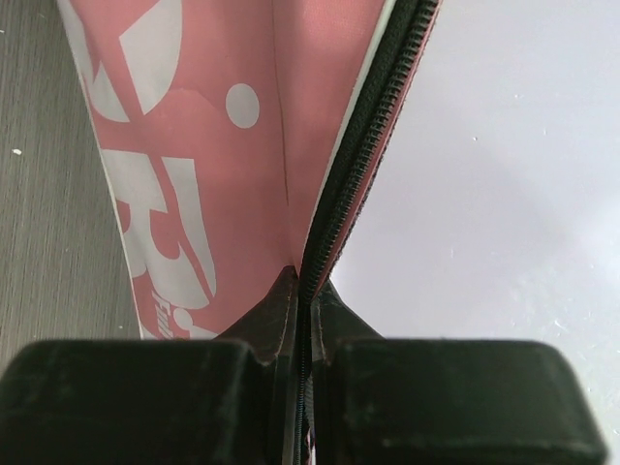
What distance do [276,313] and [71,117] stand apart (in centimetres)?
29.6

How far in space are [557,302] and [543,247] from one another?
0.08m

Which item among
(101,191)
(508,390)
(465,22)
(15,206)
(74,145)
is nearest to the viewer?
(508,390)

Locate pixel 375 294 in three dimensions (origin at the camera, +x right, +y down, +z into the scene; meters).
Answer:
(0.117, 0.113, 0.695)

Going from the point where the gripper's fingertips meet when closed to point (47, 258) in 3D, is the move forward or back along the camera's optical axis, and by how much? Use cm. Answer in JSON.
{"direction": "forward", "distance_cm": 14.6}

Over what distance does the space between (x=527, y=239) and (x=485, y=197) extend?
0.09 metres

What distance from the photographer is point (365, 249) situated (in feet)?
2.32

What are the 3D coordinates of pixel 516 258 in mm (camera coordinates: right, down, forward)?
(323, 41, 593)

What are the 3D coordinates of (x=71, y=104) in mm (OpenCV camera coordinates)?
(-192, -102, 300)

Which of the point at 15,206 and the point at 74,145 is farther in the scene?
the point at 74,145

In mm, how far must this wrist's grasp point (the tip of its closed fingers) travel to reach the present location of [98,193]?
258

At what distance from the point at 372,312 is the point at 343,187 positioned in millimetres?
621

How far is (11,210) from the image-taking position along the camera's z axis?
0.891ft

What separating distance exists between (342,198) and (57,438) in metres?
0.08

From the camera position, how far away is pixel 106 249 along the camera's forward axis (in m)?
0.34

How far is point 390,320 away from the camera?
67.9cm

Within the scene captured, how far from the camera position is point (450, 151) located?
0.65m

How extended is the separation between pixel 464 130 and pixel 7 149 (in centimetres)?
61.6

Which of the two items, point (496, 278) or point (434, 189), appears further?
point (434, 189)

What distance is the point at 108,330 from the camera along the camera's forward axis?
13.60 inches

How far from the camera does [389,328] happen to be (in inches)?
26.72

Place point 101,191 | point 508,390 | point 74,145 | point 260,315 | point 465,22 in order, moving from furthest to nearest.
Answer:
point 465,22
point 101,191
point 74,145
point 260,315
point 508,390

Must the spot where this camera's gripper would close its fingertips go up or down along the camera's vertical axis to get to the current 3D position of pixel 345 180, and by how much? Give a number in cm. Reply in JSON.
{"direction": "up", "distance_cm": 3.2}

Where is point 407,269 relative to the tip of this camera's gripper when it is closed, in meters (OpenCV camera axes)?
(0.172, 0.049, 0.521)

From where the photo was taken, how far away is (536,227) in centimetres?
58.4

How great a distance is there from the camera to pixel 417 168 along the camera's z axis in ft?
2.21
